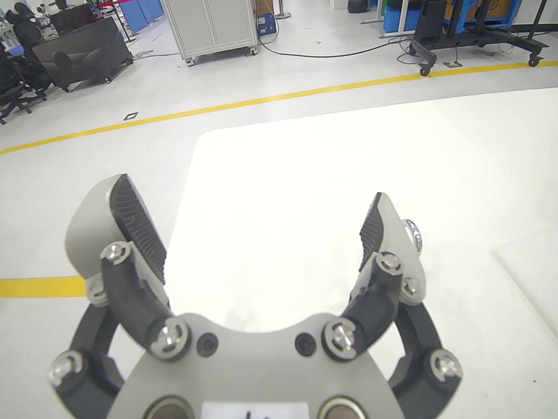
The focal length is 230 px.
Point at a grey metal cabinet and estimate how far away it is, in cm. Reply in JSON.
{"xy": [210, 18], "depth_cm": 256.3}
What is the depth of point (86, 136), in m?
2.08
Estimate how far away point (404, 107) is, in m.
0.42
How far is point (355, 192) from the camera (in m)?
0.32
